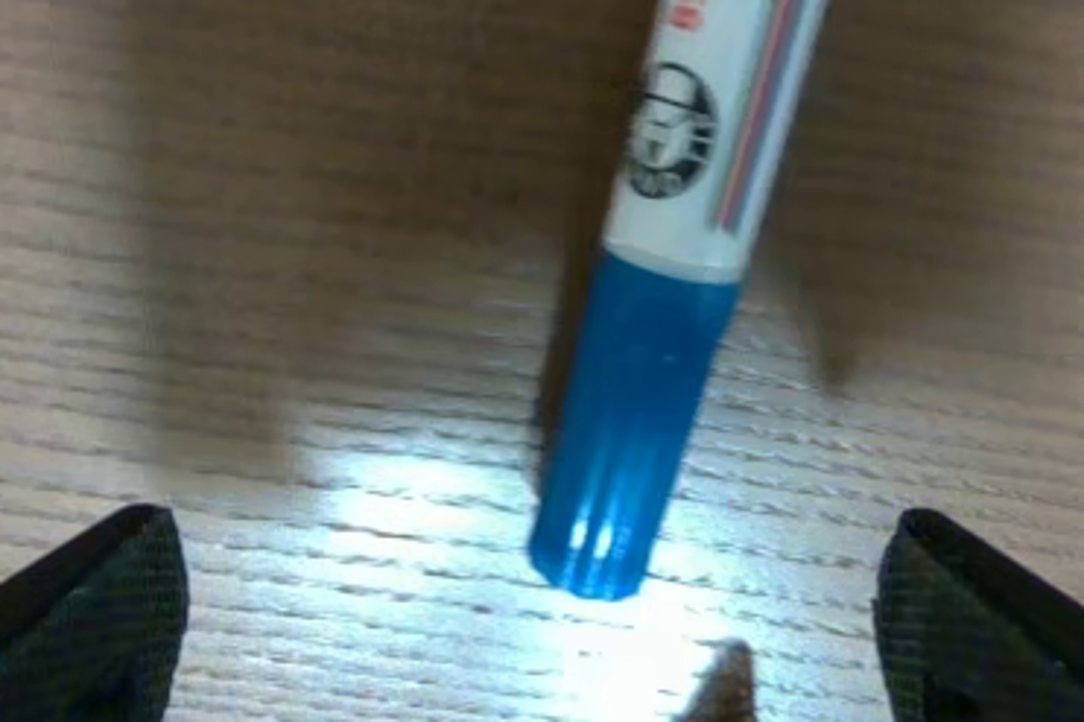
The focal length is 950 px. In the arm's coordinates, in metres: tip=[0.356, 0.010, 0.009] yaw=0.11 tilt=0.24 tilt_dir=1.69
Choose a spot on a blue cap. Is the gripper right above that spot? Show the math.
Blue cap: at (655, 320)
Where the gripper would land: (516, 503)
Offset right in the picture ≈ 0.014 m
Offset up in the picture ≈ 0.024 m
Picture right, in the arm's axes = (cos(yaw), sin(yaw)) = (cos(0.11), sin(0.11)) = (0.994, 0.110)
Picture up, in the arm's axes = (-sin(yaw), cos(yaw)) = (-0.110, 0.994)
Move = offset right × picture right + offset up × picture up = 0.014 × (0.994, 0.110) + 0.024 × (-0.110, 0.994) = (0.011, 0.025) m
New position = tip + move = (0.356, 0.010) + (0.011, 0.025) = (0.367, 0.035) m
Length of the move = √(0.011² + 0.025²) = 0.027 m
Lined up (within 0.02 m)? 0.027 ≥ 0.02, so no
